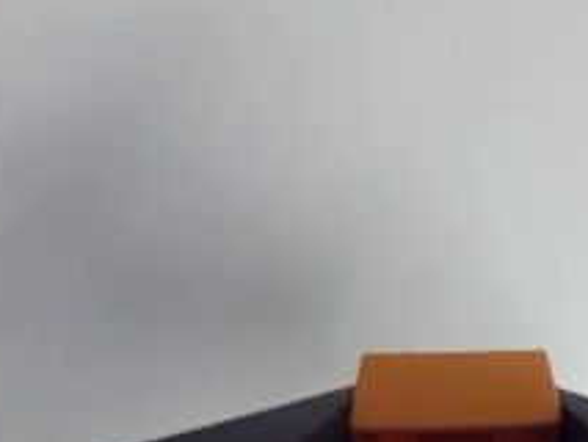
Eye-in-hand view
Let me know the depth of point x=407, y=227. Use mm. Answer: Estimated at 222 mm.
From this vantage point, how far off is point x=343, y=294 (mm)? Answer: That's 224 mm.
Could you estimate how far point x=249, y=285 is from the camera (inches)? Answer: It's roughly 9.1 in from the lens.
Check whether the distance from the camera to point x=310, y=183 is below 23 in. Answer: Yes.
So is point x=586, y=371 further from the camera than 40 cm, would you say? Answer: No.
